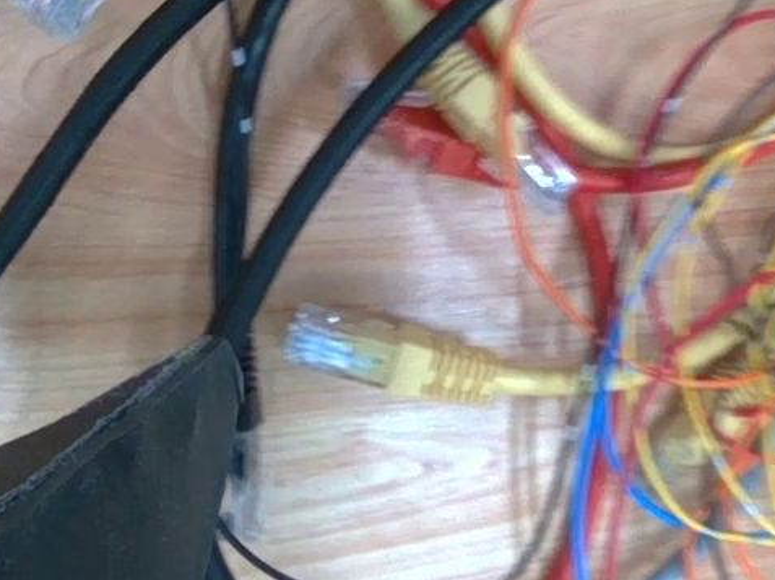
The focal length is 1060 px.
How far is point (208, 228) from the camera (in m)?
0.211
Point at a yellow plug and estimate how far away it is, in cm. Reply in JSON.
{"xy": [402, 356], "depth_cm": 21.6}
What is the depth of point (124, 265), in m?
0.206
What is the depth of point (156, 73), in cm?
20.5
